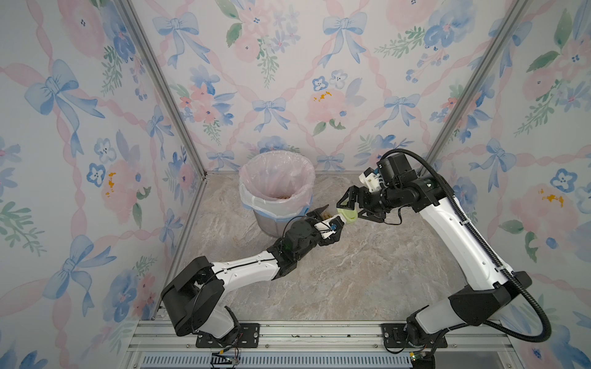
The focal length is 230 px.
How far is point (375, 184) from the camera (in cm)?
66.0
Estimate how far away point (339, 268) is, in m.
0.905
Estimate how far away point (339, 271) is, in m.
0.899
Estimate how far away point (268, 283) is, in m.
0.869
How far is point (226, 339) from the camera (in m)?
0.655
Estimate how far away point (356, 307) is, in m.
0.817
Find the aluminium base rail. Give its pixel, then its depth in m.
(359, 346), 0.755 m
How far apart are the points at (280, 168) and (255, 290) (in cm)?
47.8
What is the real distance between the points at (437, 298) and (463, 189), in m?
0.462
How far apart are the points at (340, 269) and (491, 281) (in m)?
0.545
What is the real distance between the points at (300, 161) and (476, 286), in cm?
64.0
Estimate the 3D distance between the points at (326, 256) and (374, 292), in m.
0.219
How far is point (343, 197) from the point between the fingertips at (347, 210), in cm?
6.7
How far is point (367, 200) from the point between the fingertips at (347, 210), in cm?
10.3
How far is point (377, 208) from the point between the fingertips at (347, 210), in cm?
12.0
